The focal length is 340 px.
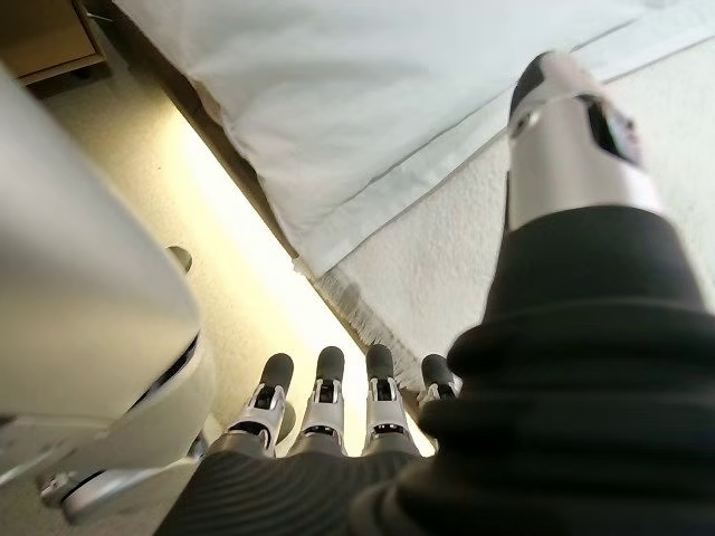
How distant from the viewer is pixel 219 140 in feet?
1.807

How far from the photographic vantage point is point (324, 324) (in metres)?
0.644

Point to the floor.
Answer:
(258, 303)

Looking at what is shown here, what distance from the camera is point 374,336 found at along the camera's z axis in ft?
1.440

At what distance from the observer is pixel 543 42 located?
0.308 metres

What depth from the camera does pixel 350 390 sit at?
60.4 cm

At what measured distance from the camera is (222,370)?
1.988 feet

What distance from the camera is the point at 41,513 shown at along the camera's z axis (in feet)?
1.659

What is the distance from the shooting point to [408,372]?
1.384 ft
